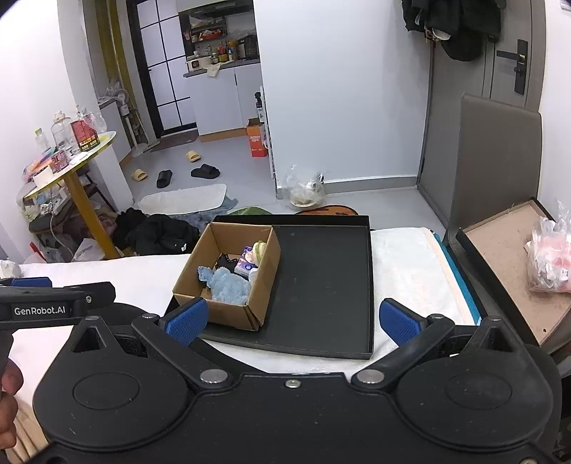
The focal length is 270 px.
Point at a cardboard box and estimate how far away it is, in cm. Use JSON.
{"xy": [218, 239], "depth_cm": 56.1}
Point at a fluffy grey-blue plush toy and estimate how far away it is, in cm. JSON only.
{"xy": [228, 287], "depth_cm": 44.0}
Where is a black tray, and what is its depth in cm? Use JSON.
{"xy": [320, 308], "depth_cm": 47.7}
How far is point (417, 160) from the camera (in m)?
1.436
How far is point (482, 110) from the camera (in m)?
0.456
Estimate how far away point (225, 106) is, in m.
2.224
